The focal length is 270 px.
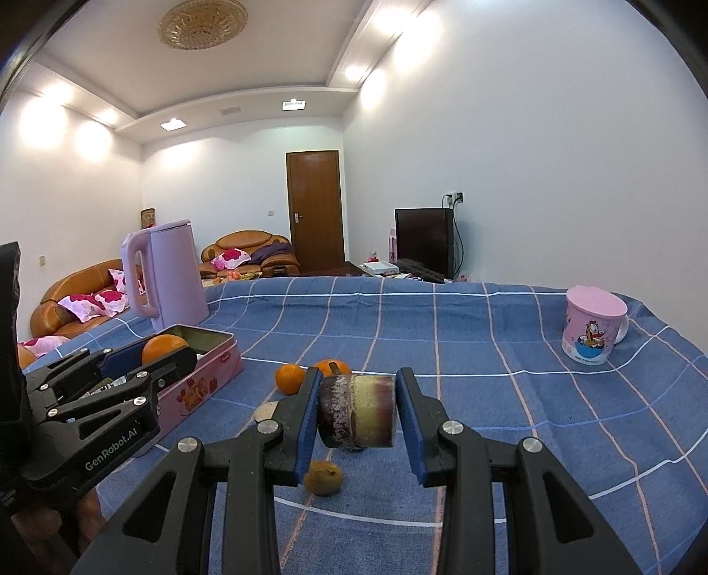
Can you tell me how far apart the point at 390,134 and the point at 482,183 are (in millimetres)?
1485

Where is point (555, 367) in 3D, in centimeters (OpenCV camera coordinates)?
(25.6, 8.1, 27.5)

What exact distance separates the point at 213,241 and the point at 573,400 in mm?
4608

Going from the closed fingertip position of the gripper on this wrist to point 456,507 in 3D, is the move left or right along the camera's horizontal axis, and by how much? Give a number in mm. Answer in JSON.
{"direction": "right", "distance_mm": 21}

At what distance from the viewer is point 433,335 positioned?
15.60 inches

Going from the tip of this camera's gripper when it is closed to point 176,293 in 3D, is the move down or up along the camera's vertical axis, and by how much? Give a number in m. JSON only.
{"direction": "up", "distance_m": 0.057}

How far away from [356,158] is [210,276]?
256.6 cm

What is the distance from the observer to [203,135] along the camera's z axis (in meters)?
3.35

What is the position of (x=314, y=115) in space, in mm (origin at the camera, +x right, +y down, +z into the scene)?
(-722, -3221, 3787)

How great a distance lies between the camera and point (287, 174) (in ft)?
13.05

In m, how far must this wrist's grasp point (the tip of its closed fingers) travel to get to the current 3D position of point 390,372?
0.20

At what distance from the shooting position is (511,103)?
3.000ft

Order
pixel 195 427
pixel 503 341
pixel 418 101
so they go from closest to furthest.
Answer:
1. pixel 195 427
2. pixel 503 341
3. pixel 418 101

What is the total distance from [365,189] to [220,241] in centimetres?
221.7

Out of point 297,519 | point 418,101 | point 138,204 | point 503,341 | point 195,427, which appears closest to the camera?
point 297,519

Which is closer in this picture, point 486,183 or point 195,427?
point 195,427

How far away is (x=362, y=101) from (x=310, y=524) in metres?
3.92

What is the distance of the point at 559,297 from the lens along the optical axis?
0.37 meters

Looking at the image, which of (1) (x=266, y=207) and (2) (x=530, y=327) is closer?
(2) (x=530, y=327)

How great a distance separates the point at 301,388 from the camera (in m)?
0.10

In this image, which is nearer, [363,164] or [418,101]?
[418,101]

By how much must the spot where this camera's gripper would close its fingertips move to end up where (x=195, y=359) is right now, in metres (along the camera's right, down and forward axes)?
(-0.108, 0.000, 0.027)

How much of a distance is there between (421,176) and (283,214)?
9.199ft

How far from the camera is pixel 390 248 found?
2531 mm

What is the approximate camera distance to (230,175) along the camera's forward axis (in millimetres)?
3699

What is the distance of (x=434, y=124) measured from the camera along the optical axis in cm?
161.7

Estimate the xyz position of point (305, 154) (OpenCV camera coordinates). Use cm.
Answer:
(-85.7, -249.4, 396.5)
